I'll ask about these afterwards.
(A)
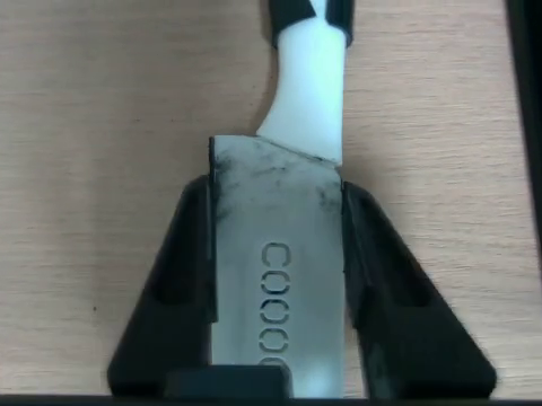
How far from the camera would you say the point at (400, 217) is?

About 15.2 centimeters from the camera.

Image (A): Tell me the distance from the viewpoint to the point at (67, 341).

Somewhere near 13.5 centimeters.

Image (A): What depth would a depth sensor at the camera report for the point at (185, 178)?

About 14.6 centimeters.

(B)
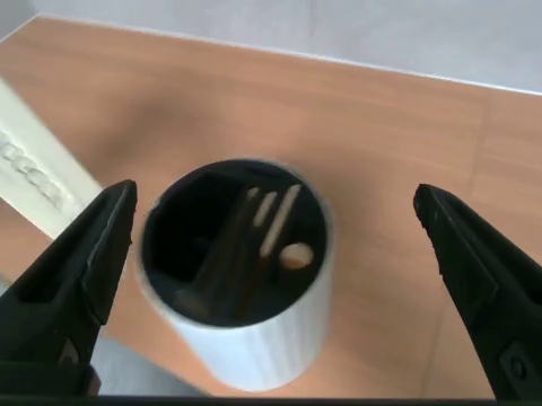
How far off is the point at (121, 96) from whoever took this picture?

75.6 centimeters.

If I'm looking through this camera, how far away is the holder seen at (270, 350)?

Roughly 28.2 centimeters from the viewpoint.

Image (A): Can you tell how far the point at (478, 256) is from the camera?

It's roughly 15.3 centimeters from the lens.

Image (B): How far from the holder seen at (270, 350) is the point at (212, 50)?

Best guess: 71.4 centimeters.

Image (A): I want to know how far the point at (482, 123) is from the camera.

I'd estimate 15.9 centimeters.

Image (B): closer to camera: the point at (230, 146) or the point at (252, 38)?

The point at (230, 146), it seems.

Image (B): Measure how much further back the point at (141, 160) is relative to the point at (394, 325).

By about 20.1 centimeters.

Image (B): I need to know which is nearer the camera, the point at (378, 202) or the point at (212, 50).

The point at (378, 202) is nearer.

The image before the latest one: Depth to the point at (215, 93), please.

About 15.1 centimeters from the camera.

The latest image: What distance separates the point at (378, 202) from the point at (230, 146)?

The distance is about 26.1 centimeters.

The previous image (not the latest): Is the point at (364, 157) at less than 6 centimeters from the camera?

No.

